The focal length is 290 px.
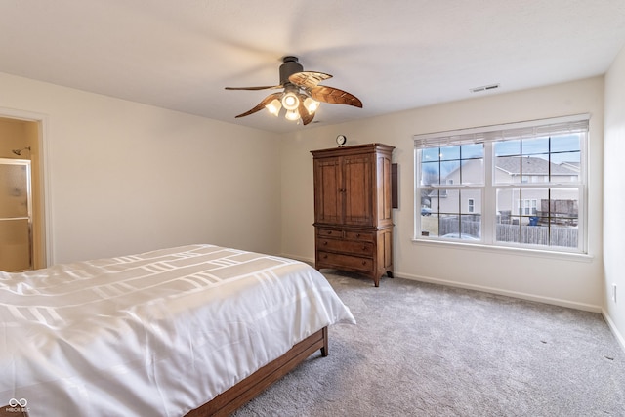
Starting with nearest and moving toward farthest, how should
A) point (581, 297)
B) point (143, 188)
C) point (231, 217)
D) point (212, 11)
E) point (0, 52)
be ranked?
point (212, 11) < point (0, 52) < point (581, 297) < point (143, 188) < point (231, 217)

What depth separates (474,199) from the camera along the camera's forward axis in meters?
3.83

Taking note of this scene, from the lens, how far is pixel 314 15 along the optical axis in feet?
6.25

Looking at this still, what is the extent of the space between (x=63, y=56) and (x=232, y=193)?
2726 mm

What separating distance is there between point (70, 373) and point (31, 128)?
14.0 feet

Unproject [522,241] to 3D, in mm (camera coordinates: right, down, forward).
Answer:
(2536, 400, 3523)

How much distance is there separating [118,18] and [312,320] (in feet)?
7.88

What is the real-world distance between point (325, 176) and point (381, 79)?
1.70 m

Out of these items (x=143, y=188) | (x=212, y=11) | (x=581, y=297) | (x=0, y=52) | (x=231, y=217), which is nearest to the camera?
(x=212, y=11)

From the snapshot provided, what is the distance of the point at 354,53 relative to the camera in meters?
2.45

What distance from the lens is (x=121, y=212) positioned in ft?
11.7

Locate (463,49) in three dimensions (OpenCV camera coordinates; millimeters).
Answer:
(1234, -1302, 2391)

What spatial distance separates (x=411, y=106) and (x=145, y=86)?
325cm

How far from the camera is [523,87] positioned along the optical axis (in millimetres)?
3258

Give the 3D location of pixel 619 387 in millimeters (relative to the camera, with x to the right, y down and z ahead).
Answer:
(1971, 1147, 1876)

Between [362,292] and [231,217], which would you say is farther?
[231,217]

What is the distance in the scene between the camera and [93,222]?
10.9ft

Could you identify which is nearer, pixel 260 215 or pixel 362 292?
pixel 362 292

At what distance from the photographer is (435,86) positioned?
3.22 m

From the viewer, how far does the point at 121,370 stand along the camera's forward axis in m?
1.16

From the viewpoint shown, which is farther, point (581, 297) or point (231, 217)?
point (231, 217)

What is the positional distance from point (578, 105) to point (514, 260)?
178 cm

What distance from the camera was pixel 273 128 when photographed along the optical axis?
5.18m
